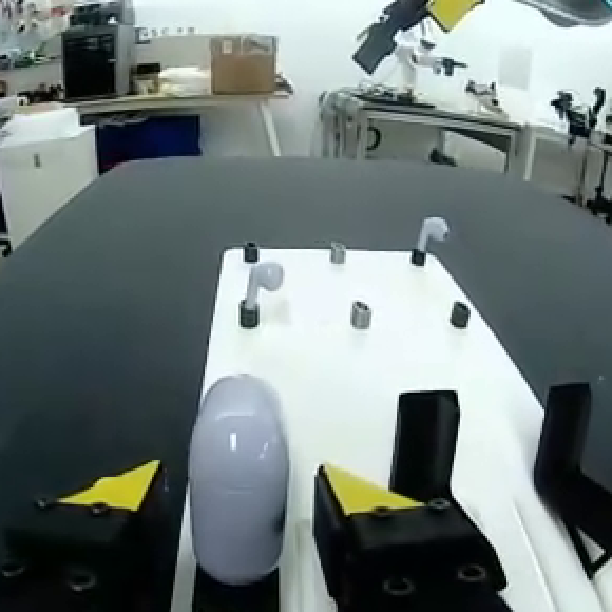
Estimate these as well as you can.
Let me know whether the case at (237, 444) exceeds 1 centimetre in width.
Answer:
yes
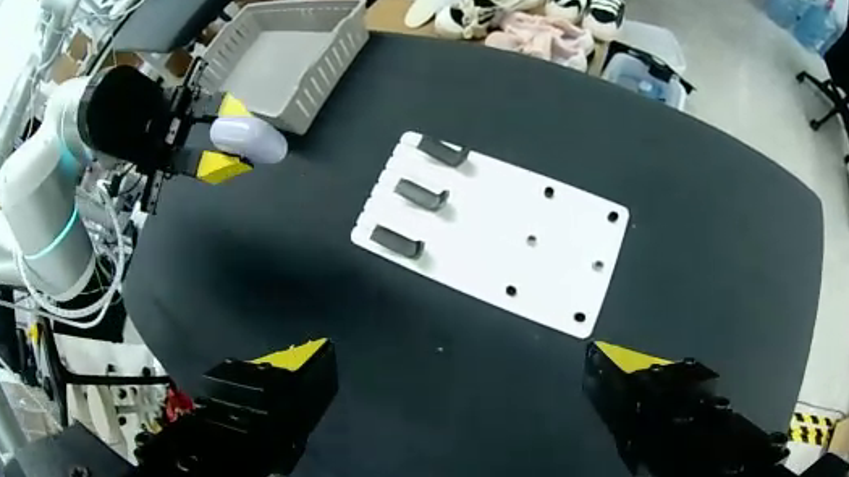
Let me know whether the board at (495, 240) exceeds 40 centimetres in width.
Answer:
no
